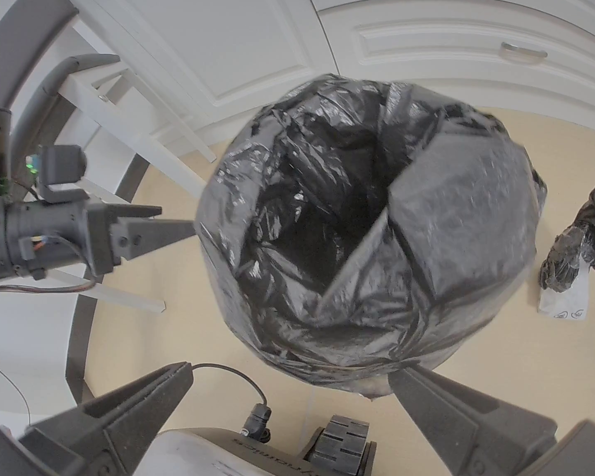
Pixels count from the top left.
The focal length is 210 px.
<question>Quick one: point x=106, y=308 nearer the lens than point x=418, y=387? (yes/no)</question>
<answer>No</answer>
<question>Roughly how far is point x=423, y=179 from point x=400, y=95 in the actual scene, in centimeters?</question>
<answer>11.6cm</answer>
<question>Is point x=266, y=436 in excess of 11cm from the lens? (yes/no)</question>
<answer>Yes</answer>
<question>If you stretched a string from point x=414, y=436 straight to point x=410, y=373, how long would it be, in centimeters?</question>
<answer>29.1cm</answer>
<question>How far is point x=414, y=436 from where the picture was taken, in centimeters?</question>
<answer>21.0cm</answer>
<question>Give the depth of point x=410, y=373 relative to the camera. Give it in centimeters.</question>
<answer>7.4cm</answer>
